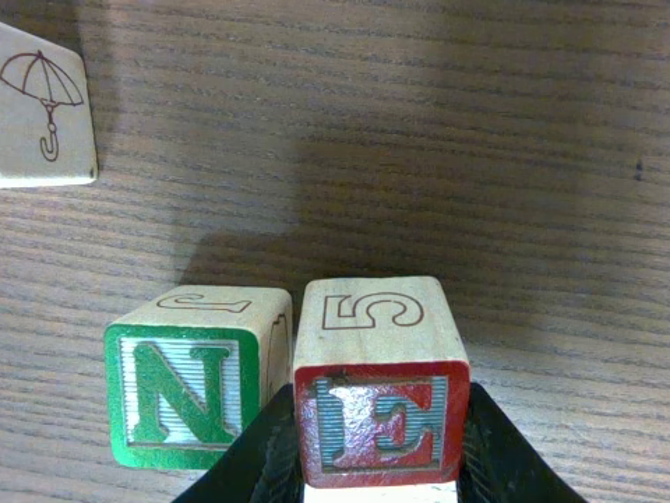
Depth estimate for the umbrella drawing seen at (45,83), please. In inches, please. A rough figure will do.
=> 4 in
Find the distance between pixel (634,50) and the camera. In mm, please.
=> 95 mm
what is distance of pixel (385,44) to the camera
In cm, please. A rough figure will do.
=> 10 cm
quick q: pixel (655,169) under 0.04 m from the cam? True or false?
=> false
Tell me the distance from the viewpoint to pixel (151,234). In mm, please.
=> 115 mm
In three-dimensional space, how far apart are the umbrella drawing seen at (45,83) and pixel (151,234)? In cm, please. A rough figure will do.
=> 4 cm
